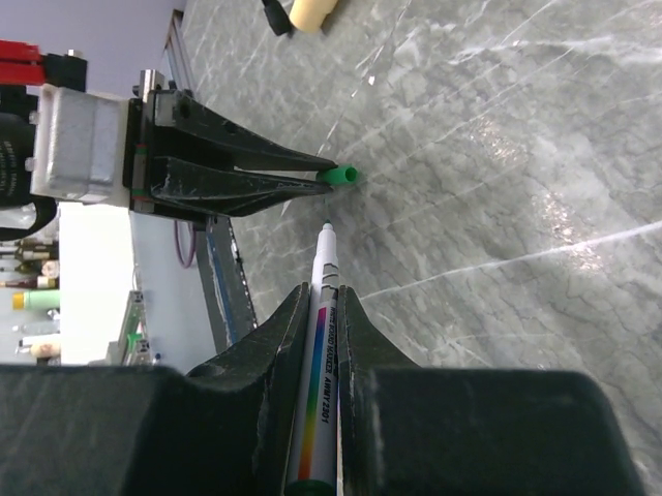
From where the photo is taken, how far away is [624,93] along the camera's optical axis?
152 millimetres

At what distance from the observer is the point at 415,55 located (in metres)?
0.240

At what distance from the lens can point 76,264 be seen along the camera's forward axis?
86.89 inches

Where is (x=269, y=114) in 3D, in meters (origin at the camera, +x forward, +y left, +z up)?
(0.399, 0.068, 0.130)

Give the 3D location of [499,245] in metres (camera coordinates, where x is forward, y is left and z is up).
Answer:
(0.194, -0.077, 0.000)

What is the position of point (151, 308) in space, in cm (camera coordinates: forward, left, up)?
(82.8, 38.4, -12.8)

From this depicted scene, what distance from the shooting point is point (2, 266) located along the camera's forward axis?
2.315 m

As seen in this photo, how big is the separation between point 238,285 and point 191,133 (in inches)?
10.09

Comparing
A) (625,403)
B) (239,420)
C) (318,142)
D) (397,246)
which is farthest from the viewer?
(318,142)

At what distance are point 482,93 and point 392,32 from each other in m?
0.088

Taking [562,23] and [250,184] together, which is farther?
[250,184]

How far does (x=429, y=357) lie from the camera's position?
0.748 ft

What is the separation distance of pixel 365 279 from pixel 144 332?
2.541ft

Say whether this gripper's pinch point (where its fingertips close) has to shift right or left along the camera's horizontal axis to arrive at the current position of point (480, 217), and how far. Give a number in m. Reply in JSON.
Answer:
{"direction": "right", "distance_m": 0.076}

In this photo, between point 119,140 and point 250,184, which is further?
point 250,184

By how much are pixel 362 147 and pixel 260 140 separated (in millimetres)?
70

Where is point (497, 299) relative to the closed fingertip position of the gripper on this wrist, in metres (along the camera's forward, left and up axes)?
(0.045, -0.081, -0.007)

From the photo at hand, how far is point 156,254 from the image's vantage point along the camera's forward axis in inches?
31.44

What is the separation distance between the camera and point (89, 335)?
81.91 inches

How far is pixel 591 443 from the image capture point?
0.103 feet

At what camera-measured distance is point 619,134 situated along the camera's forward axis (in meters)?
0.153

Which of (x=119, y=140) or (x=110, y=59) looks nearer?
(x=119, y=140)

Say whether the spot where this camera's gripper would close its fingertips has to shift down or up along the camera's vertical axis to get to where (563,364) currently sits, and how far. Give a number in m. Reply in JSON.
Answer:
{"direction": "down", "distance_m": 0.031}

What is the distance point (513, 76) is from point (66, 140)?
0.645ft

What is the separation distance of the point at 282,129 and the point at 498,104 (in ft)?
0.738

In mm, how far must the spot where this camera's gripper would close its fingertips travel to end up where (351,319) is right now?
41

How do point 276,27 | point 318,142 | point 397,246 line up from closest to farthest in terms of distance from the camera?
1. point 397,246
2. point 318,142
3. point 276,27
